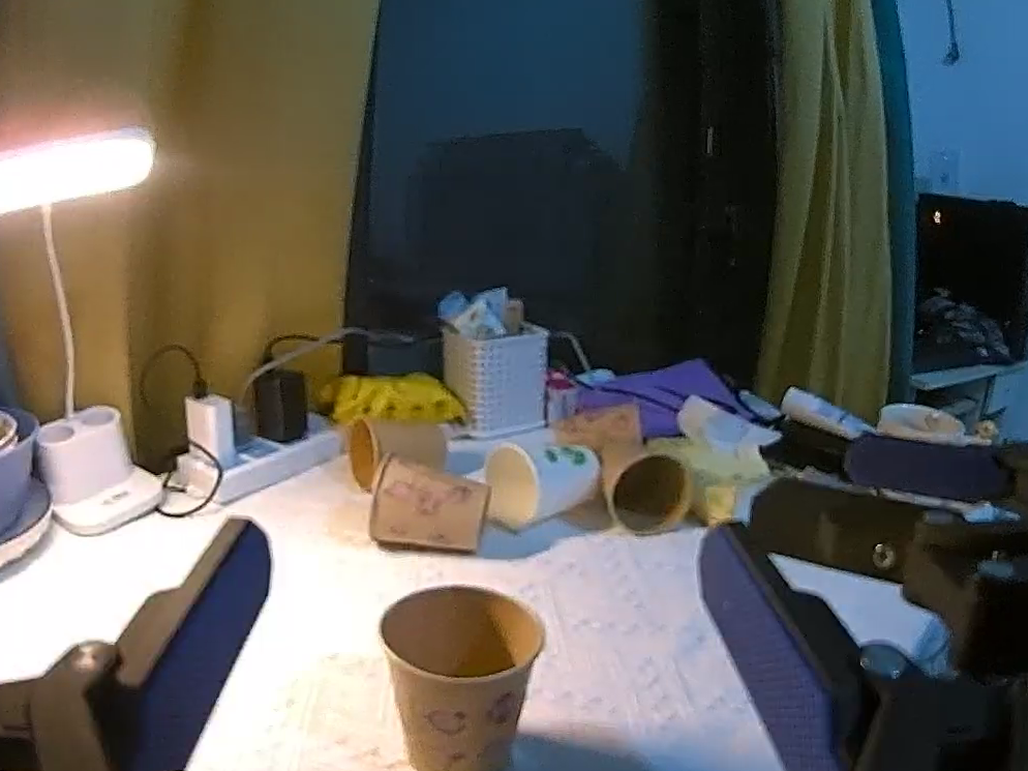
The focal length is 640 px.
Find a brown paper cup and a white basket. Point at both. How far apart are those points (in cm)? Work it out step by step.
Brown paper cup: pixel (463, 649), depth ≈ 29.6 cm
White basket: pixel (497, 378), depth ≈ 70.1 cm
Gap in the image plane ≈ 13.0 cm
Depth gap = 70.1 − 29.6 = 40.5 cm
Total distance = √(gap in the image plane² + depth gap²) = √(13.0² + 40.5²) = 42.5 cm
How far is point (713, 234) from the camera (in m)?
1.20
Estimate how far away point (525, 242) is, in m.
1.09
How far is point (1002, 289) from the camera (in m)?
1.36
